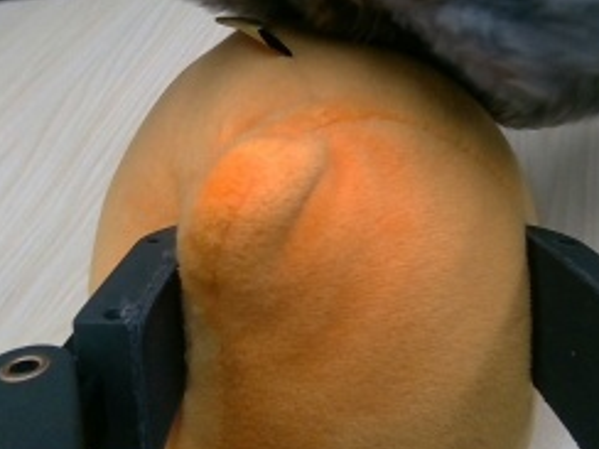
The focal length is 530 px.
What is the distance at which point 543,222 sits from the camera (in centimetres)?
20.4

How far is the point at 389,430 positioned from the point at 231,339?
1.01 inches

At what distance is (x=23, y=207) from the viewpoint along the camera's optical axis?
0.291m

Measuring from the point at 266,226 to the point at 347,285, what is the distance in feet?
0.046

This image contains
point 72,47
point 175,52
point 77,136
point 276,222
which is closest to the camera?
point 276,222

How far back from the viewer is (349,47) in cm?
9.7

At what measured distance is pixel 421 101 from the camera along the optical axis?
8.8 centimetres

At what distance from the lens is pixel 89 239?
0.260 meters

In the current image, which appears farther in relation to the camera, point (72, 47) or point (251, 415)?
point (72, 47)

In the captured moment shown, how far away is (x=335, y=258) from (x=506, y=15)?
6.3 cm

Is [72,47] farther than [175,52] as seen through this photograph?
Yes

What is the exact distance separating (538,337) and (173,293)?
6.0 cm

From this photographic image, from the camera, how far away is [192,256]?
0.075 m

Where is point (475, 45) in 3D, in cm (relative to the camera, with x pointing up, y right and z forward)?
(3.5, 3.4, 10.3)

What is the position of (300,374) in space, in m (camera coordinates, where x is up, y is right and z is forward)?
(-0.021, 0.000, 0.075)

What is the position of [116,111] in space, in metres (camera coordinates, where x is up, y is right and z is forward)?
(0.071, -0.115, 0.336)

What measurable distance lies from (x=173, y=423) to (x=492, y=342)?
50 mm

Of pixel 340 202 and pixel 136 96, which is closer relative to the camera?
pixel 340 202

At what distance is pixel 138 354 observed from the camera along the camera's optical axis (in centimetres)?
6.8

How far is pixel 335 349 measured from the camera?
7.4cm

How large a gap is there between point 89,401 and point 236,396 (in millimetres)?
20

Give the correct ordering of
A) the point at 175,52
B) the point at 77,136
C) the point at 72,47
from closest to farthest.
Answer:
the point at 77,136 < the point at 175,52 < the point at 72,47

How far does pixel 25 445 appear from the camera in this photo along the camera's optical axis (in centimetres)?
5.2
